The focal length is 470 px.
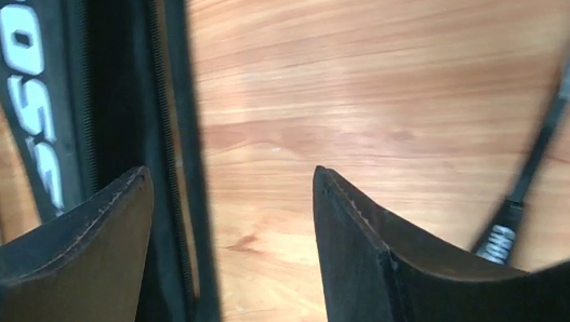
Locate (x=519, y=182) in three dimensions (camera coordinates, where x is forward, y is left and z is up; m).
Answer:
(0.175, -0.082, -0.007)

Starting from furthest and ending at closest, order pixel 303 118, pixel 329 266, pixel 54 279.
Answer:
pixel 303 118 > pixel 329 266 > pixel 54 279

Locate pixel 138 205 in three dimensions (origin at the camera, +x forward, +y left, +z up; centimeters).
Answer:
(12.9, 4.2, -1.3)

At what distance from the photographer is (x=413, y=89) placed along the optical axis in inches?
7.66

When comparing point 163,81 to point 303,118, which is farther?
point 163,81

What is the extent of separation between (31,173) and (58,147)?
0.242ft

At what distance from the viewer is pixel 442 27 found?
18.3 cm

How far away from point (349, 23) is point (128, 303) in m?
0.14

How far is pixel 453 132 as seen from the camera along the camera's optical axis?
193mm

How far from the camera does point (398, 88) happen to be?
0.20 m

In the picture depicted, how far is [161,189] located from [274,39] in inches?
4.66

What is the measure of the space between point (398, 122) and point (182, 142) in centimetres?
12.5

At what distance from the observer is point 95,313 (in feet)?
0.30

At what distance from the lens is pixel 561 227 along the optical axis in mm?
185

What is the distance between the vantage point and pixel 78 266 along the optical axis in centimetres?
8.0

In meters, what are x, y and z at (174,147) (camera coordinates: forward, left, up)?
(0.270, 0.065, 0.008)

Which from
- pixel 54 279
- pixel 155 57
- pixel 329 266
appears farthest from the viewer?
pixel 155 57

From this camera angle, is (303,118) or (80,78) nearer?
(303,118)

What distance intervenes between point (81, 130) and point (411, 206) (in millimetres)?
190

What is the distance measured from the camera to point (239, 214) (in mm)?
261

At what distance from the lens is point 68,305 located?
0.08m

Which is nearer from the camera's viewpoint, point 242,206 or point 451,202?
point 451,202

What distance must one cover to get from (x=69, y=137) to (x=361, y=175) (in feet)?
0.57
